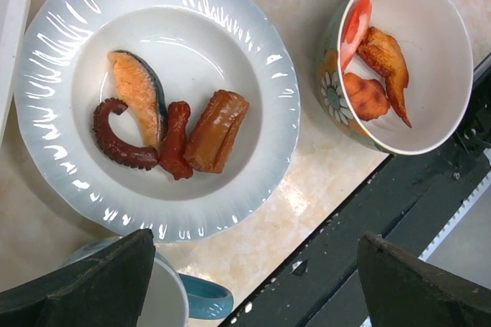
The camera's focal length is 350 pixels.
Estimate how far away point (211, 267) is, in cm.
32.5
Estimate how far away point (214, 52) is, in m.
0.29
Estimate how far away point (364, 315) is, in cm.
38.6
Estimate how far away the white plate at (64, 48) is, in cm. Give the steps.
True size ≈ 20.7 cm
Opposite edges: (18, 121), (299, 121)
Size in the image = 299 - 18 = 281 px
Depth = focal length × true size / size in the image = 350 × 20.7 / 281 = 25.8 cm
